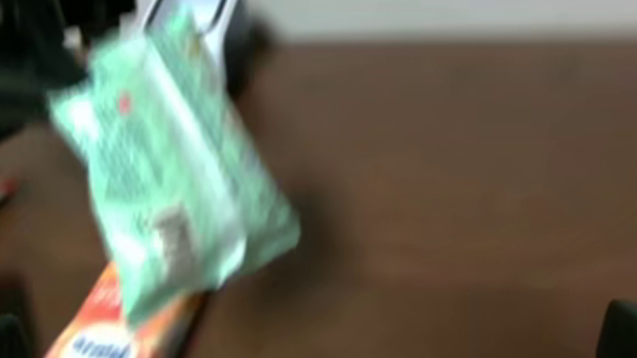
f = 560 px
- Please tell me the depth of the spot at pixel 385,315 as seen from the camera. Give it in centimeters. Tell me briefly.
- Approximately 29.8 centimeters.
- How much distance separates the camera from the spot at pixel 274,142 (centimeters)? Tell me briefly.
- It's 44.6 centimeters away.
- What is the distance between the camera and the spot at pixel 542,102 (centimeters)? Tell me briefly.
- The depth is 45.5 centimeters.
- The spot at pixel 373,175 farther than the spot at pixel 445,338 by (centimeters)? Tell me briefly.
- 11.4 centimeters more distance.
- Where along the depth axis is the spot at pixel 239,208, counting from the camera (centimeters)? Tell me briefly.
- About 21.9 centimeters from the camera.
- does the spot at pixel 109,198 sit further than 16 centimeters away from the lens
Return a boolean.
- True
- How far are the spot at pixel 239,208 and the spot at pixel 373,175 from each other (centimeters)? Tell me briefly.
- Close to 19.1 centimeters.
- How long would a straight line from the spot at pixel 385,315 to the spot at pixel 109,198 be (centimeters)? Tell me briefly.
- I get 15.8 centimeters.
